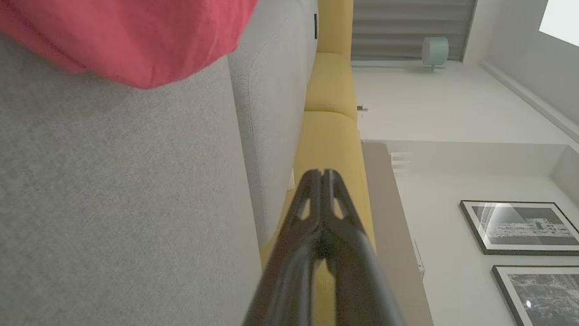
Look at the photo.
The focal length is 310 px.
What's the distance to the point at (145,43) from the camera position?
Depth: 6 in.
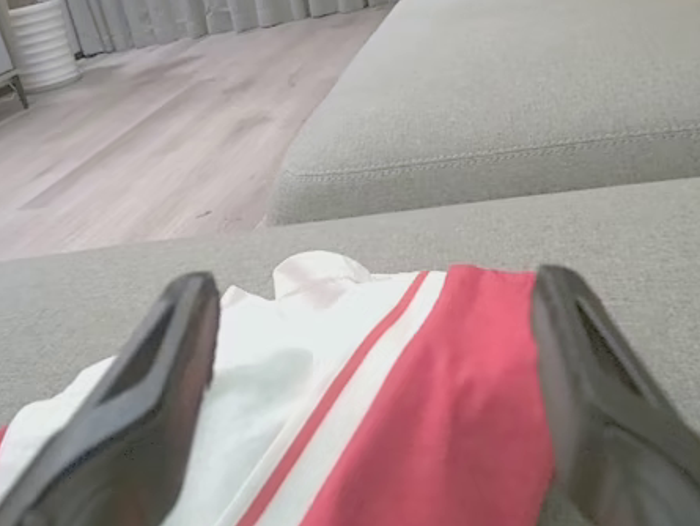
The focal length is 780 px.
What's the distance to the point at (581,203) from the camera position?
Depth: 18 in.
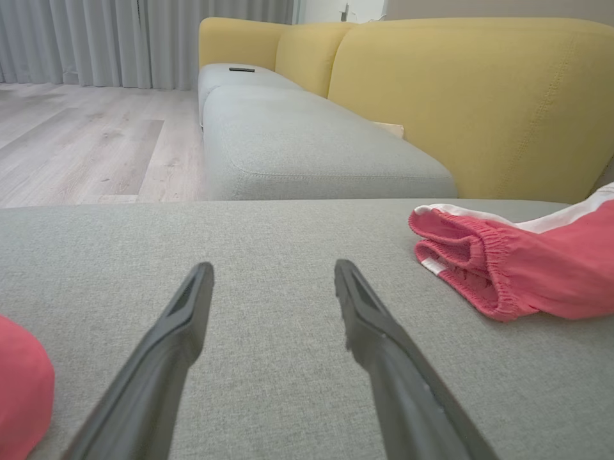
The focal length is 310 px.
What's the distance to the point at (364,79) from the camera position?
Depth: 51 in.
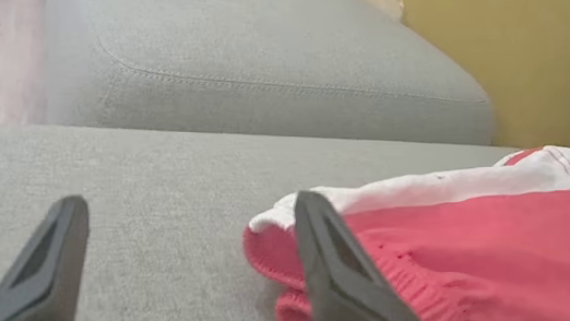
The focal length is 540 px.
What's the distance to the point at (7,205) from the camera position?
Depth: 10 in.
